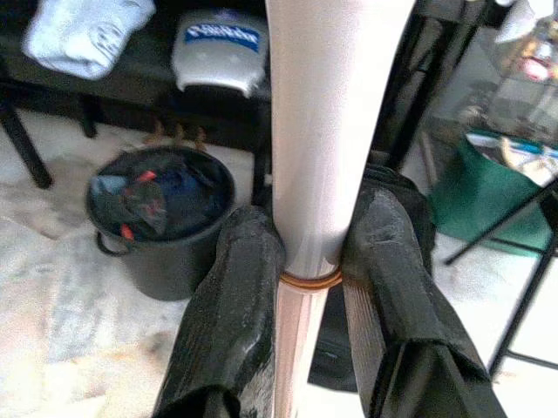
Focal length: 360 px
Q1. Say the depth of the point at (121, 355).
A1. 0.754 m

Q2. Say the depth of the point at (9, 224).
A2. 0.932 m

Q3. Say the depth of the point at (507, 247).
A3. 1.036 m

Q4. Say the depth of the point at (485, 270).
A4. 1.005 m

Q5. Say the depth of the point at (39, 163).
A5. 0.980 m

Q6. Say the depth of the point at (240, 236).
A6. 0.082 m

